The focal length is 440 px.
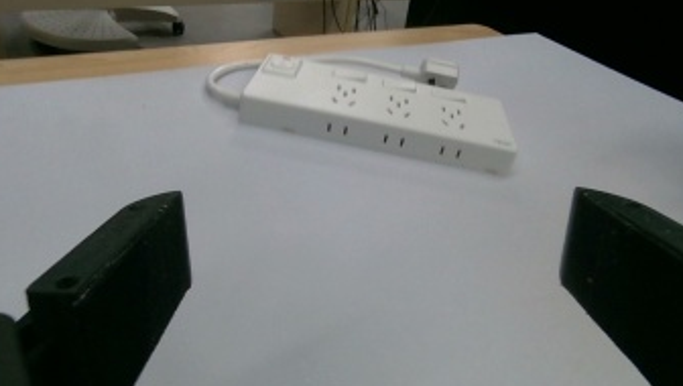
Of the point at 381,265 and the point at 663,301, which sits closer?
the point at 663,301

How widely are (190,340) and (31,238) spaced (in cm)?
10.8

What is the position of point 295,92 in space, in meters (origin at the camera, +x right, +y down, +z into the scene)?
(-0.036, -0.079, 0.344)

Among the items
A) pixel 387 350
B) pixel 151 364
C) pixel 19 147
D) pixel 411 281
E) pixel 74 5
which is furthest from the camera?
pixel 74 5

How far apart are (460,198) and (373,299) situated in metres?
0.118

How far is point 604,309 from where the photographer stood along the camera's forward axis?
3.53 inches

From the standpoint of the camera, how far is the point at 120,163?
0.286 metres

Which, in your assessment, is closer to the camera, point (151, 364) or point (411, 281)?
point (151, 364)

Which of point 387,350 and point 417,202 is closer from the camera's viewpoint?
point 387,350

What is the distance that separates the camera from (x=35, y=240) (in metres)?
0.227

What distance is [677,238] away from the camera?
0.077 metres

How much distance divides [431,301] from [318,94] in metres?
0.186

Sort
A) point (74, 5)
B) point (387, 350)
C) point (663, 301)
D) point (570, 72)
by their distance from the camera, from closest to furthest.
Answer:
1. point (663, 301)
2. point (387, 350)
3. point (570, 72)
4. point (74, 5)

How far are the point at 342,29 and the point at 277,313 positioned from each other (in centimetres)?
167.6

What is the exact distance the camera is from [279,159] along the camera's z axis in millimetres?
317

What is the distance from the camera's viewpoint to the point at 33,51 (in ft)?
5.439

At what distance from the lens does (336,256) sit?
0.254 m

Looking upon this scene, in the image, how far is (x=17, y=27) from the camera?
177.4 centimetres

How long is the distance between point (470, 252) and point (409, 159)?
0.318 feet

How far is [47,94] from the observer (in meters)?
0.334

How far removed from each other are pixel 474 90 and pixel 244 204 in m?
0.300

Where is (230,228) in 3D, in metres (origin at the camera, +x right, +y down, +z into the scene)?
(-0.065, 0.021, 0.258)

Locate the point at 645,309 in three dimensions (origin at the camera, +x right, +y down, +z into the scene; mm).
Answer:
(54, 21, 80)
